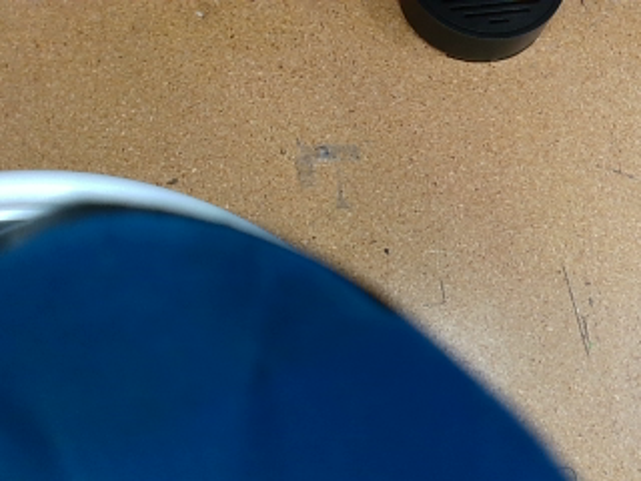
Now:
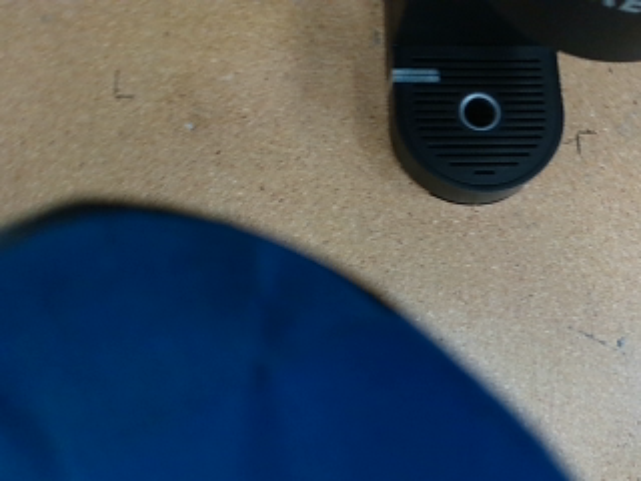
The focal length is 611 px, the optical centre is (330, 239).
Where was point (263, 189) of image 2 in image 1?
[282, 67]
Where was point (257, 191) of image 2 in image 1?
[276, 70]
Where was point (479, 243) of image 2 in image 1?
[501, 97]
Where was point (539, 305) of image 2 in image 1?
[566, 148]
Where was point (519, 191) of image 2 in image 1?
[532, 43]
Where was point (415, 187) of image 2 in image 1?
[431, 50]
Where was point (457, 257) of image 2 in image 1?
[481, 112]
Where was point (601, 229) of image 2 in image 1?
[614, 73]
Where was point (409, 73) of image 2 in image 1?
out of view
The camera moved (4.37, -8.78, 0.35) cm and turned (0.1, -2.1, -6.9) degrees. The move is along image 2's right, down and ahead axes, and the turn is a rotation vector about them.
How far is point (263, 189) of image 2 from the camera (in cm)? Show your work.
In image 1: (282, 67)
Lens distortion: small
Corrected for the turn = (282, 67) rotated by (-0.1, 2.1, 6.9) degrees = (325, 65)
Parallax in y = 65 - 189 = -124 px
Pixels from centre = 65 - 239 = -174 px
Depth = (focal length * move down - pixels from centre * move ahead) / parallax = (611 * (-8.78) - (-174) * 0.35) / (-124) = (-5364.58 - (-60.9)) / (-124) = -5303.68 / (-124) = 42.8 cm
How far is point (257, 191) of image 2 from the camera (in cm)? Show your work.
In image 1: (276, 70)
Lens distortion: small
Corrected for the turn = (276, 70) rotated by (-0.1, 2.1, 6.9) degrees = (319, 68)
Parallax in y = 68 - 191 = -123 px
Pixels from centre = 68 - 239 = -171 px
Depth = (focal length * move down - pixels from centre * move ahead) / parallax = (611 * (-8.78) - (-171) * 0.35) / (-123) = (-5364.58 - (-59.85)) / (-123) = -5304.73 / (-123) = 43.1 cm
